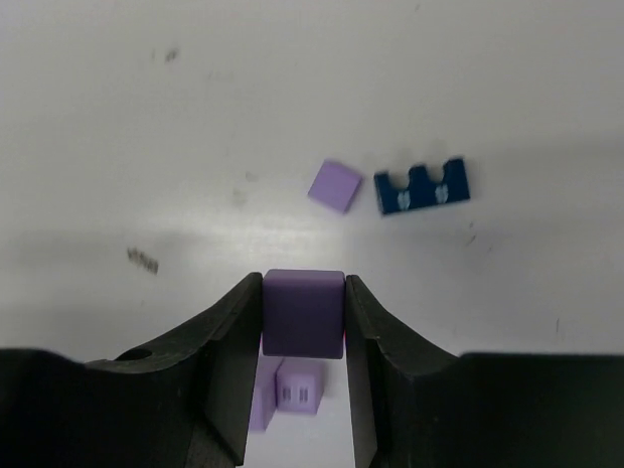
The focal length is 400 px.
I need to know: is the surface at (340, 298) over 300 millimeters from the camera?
No
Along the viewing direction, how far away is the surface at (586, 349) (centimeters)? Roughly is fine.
27
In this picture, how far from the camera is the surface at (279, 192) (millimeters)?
305
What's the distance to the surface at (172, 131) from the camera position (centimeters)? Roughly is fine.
32
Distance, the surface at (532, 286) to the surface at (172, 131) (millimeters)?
297
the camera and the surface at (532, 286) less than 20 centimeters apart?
No
